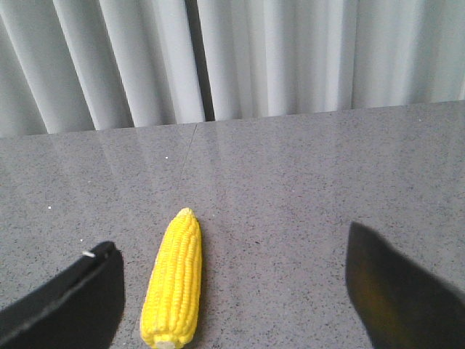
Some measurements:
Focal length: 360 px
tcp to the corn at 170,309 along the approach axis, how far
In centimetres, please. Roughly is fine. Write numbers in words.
fifteen centimetres

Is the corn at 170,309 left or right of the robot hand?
left

